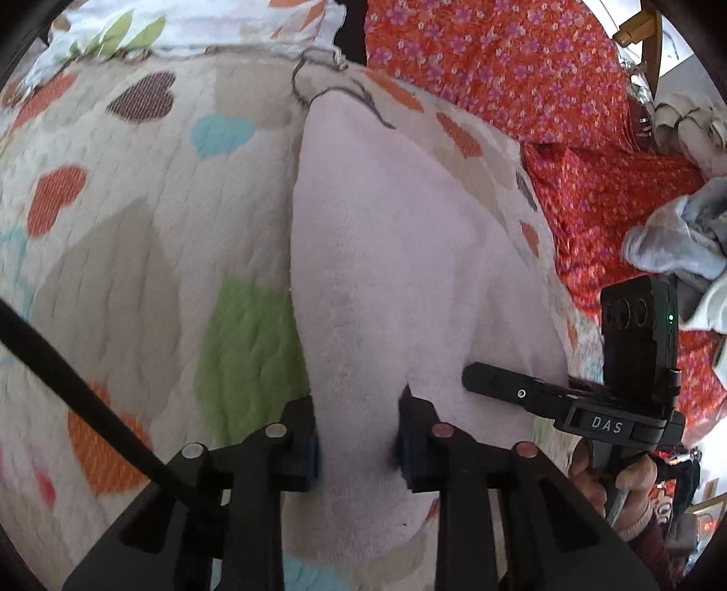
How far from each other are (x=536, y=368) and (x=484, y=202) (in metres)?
0.22

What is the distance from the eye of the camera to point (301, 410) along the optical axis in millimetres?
93

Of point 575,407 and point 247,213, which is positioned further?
point 247,213

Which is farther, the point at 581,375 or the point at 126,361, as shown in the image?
the point at 581,375

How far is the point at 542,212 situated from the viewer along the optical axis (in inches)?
17.06

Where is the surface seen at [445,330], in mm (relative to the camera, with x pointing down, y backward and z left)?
(16, -167, -53)

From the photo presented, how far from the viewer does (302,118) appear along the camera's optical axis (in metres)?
0.20

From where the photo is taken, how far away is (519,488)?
5.2 centimetres

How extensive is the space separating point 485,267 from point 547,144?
1.821ft

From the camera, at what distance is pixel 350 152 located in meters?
0.16

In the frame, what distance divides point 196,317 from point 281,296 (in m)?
0.05

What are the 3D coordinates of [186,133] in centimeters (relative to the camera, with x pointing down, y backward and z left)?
(-13.1, -15.3, 13.3)

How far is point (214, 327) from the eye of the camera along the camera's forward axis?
5.21 inches

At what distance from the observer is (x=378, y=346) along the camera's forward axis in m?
0.11

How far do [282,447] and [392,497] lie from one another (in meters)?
0.05

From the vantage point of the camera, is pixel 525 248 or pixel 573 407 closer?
pixel 573 407

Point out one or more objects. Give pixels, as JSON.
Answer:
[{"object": "loose dark cord", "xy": [295, 82]}]

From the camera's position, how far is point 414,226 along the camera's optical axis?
179 millimetres
